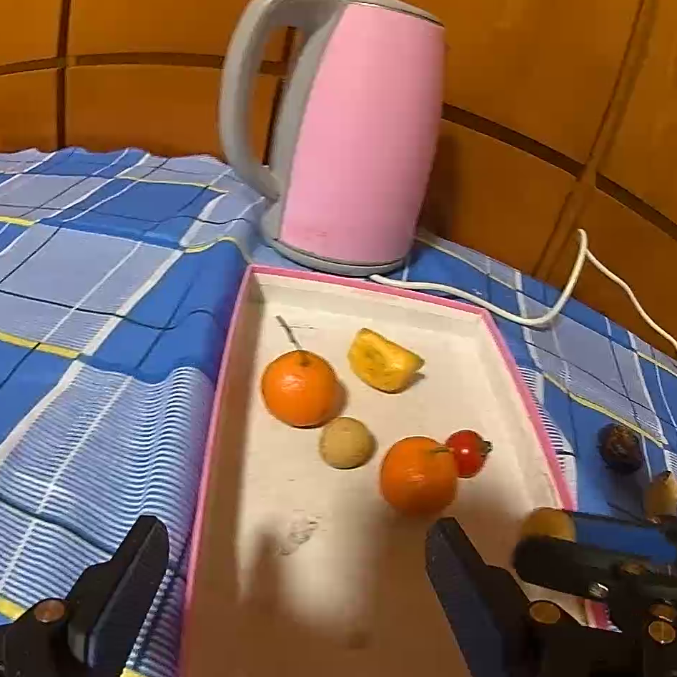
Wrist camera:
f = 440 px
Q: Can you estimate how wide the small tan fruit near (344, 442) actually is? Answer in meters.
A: 0.028 meters
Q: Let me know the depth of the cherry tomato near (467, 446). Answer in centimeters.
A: 22.2 centimeters
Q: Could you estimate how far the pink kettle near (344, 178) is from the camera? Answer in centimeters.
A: 30.8 centimeters
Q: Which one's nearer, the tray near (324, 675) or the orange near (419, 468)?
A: the tray
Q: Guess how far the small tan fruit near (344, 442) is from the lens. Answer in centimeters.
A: 21.5 centimeters
